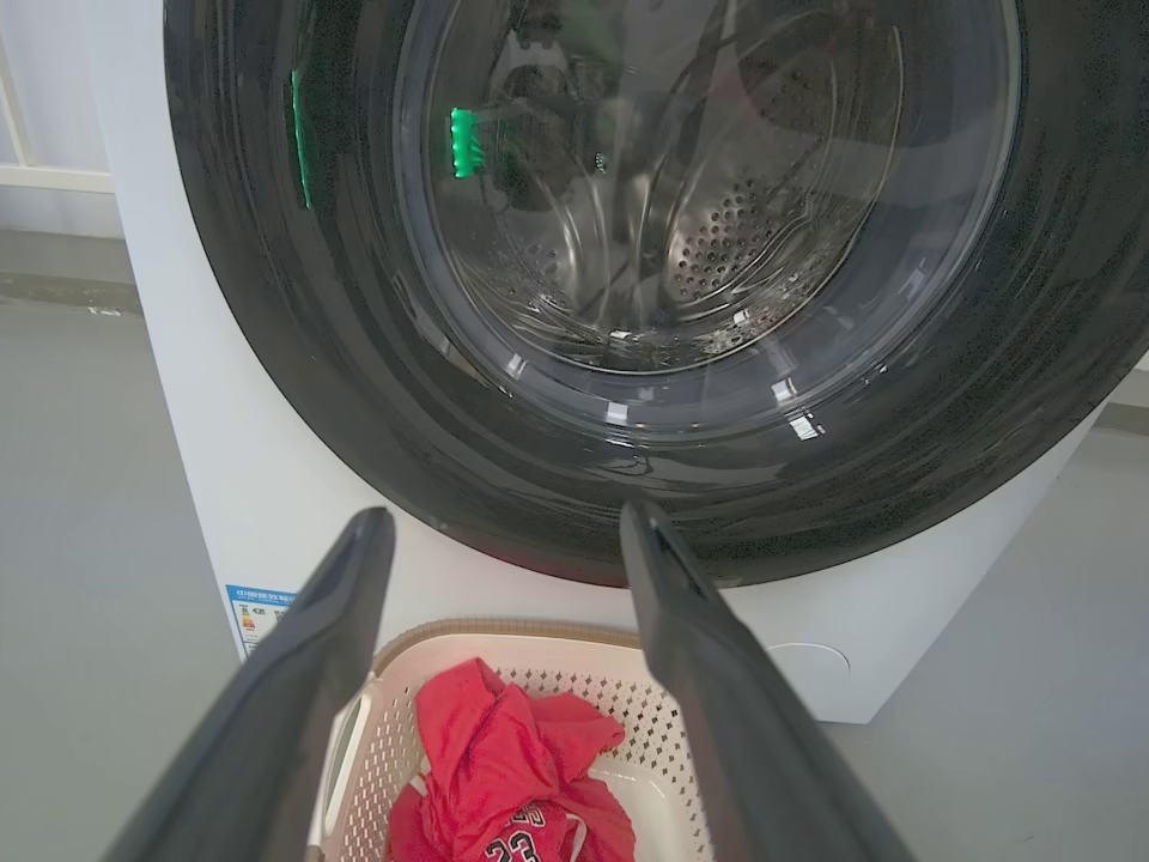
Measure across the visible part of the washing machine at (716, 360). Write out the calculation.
True size ≈ 51.0 cm
Endpoints: (158, 360), (1134, 360)
Size in pixels = 1134 - 158 = 976 px
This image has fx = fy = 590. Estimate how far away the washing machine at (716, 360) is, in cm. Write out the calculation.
Distance from the camera = focal length · true size / size in pixels = 590 · 51.0 / 976 = 30.8 cm
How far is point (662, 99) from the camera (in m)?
0.29
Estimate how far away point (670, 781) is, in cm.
47.6
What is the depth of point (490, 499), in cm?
35.3
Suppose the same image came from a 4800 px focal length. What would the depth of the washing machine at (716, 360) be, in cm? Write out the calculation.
Distance from the camera = focal length · true size / size in pixels = 4800 · 51.0 / 976 = 250.8 cm
